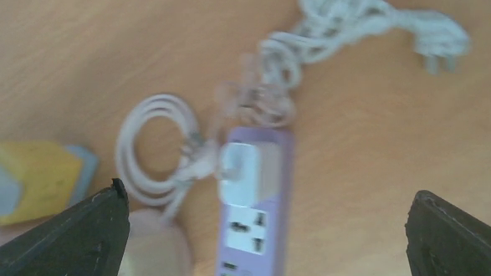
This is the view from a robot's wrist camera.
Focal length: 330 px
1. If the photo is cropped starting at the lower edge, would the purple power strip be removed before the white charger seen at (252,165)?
yes
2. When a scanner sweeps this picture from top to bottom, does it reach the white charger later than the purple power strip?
no
